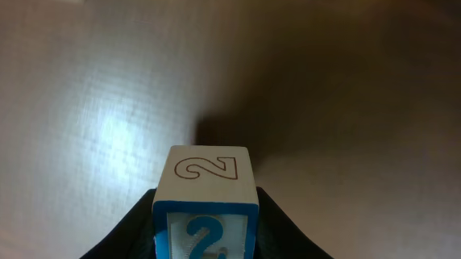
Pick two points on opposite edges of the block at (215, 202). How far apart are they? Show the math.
Real size ≈ 2.9 cm
Edges: (153, 202), (257, 202)
Size in the image = 257 − 153 = 104 px
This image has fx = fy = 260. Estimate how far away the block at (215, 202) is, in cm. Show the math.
Depth = focal length × real size ÷ size in the image = 260 × 2.9 ÷ 104 = 7.2 cm
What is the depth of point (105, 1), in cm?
10.2
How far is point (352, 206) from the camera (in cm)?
11.5
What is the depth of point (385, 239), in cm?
11.8
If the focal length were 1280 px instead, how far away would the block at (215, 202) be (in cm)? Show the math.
Depth = focal length × real size ÷ size in the image = 1280 × 2.9 ÷ 104 = 35.7 cm
